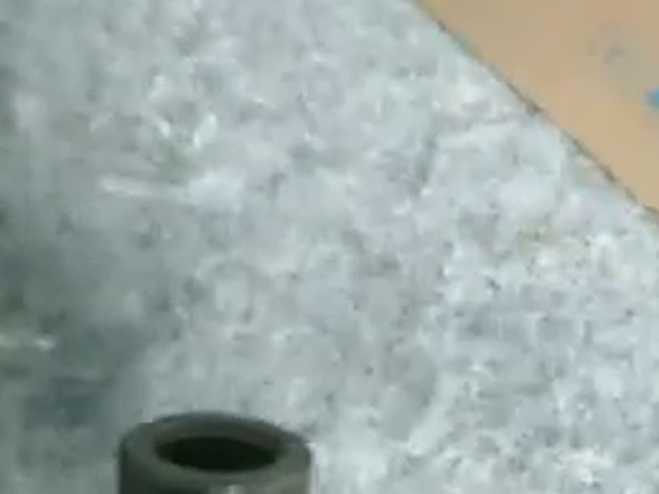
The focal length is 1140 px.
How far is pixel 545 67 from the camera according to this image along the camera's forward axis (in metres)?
0.198

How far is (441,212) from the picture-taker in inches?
7.93

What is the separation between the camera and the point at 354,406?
0.611 ft

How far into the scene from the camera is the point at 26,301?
18.0cm

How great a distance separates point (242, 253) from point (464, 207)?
0.132 ft

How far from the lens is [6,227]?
0.184 metres

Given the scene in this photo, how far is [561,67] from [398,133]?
29 mm

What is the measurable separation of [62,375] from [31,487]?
0.018 meters

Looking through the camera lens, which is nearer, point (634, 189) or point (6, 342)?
point (6, 342)

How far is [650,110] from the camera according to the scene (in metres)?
0.185

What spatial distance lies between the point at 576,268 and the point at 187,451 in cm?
10.7

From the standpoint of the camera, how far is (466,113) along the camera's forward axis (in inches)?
8.22

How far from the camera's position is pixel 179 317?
185mm

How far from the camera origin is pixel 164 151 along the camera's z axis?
0.194 meters

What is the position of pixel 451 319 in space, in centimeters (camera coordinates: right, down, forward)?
(2.1, 1.2, 19.5)

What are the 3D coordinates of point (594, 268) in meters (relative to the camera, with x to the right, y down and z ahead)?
(0.046, 0.004, 0.204)

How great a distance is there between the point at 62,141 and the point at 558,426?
9.5cm

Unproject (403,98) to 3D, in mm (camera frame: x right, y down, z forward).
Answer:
(13, -26, 207)

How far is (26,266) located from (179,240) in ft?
0.082
